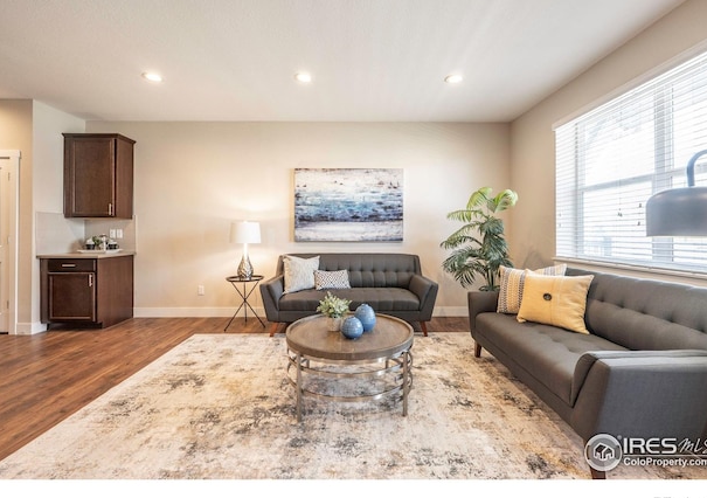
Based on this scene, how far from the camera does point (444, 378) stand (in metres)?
2.46

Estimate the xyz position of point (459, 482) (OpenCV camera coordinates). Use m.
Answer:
(0.17, 0.37, 0.50)

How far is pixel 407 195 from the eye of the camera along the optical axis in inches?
170

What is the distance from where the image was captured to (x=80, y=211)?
3.98m

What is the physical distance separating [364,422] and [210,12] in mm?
2861

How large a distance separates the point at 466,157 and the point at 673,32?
2305 mm

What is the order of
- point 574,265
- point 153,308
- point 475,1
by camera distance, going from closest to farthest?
point 475,1 → point 574,265 → point 153,308

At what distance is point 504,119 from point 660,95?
208cm

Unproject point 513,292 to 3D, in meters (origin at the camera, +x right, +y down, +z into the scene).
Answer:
(1.33, 0.36, 2.62)

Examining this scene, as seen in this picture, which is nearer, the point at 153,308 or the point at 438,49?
the point at 438,49

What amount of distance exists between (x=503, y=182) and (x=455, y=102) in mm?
1373

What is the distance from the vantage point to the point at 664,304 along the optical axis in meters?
1.84

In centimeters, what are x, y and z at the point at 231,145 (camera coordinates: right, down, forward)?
(-165, -141, 430)

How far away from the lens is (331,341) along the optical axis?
6.64 feet

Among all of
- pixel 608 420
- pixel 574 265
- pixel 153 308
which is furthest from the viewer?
pixel 153 308

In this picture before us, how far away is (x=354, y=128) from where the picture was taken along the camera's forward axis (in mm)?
4292

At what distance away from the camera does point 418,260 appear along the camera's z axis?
416 cm

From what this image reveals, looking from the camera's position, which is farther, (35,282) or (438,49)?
(35,282)

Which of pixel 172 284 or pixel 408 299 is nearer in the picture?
pixel 408 299

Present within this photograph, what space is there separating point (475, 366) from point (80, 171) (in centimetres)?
504

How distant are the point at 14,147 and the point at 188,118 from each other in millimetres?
1851

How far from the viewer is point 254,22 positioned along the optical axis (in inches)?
88.7

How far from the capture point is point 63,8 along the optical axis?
2.13m
